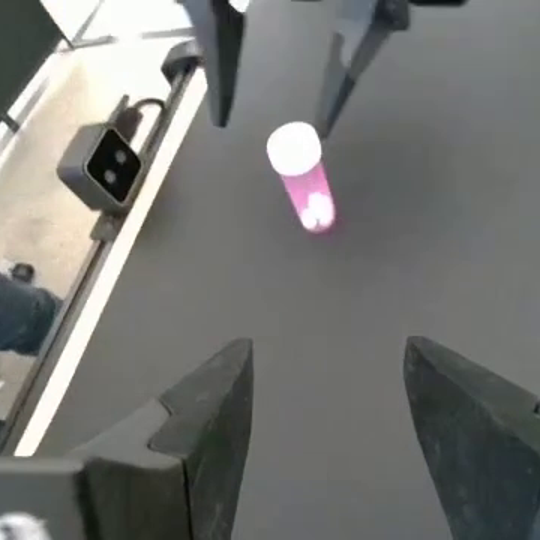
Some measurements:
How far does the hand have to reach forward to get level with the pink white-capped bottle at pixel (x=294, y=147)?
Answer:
That'd be 15.9 centimetres.
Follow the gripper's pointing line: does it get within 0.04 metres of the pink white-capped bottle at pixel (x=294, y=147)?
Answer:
yes
